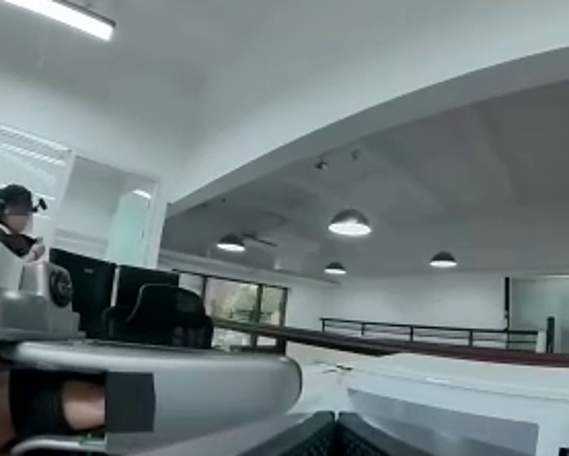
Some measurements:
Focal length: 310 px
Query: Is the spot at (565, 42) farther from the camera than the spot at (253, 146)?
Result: No.
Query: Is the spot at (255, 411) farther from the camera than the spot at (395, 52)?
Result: No.
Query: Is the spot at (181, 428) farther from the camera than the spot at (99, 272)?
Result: No.
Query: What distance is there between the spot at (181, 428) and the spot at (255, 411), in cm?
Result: 3
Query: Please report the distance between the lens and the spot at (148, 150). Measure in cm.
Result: 335
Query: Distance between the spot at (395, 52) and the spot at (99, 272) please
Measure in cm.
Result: 188
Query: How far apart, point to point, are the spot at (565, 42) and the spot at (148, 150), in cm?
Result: 357
